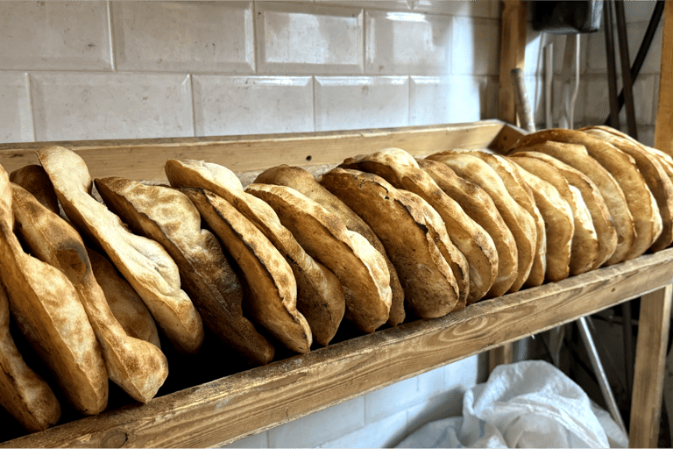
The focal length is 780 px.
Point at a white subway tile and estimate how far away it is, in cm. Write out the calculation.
Pixel: (111, 106)
Edge pixels: (34, 104), (190, 106)
Span in the image = sqrt((190 - 34)^2 + (106 - 104)^2) = 156 px
Real span: about 21.7 cm
Depth = focal length * real span / span in the image = 780 * 21.7 / 156 = 108.5 cm
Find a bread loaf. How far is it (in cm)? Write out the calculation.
Pixel: (125, 250)
Edge pixels: (43, 148), (201, 343)
Span in the image = sqrt((201 - 43)^2 + (343 - 148)^2) = 251 px
Real span: about 21.9 cm
Depth = focal length * real span / span in the image = 780 * 21.9 / 251 = 68.1 cm
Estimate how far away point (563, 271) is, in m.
0.925
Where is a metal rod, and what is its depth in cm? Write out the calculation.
Pixel: (599, 373)
Edge pixels: (579, 318), (624, 432)
Span in the image = sqrt((624 - 579)^2 + (432 - 318)^2) = 123 px
Real span: about 23.1 cm
Depth = focal length * real span / span in the image = 780 * 23.1 / 123 = 146.5 cm
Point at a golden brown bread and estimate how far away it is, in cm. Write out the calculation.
Pixel: (77, 268)
Edge pixels: (14, 184), (154, 395)
Span in the image = sqrt((154 - 14)^2 + (395 - 184)^2) = 253 px
Real span: about 20.9 cm
Depth = focal length * real span / span in the image = 780 * 20.9 / 253 = 64.4 cm
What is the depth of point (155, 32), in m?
1.094
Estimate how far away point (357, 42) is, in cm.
127.9
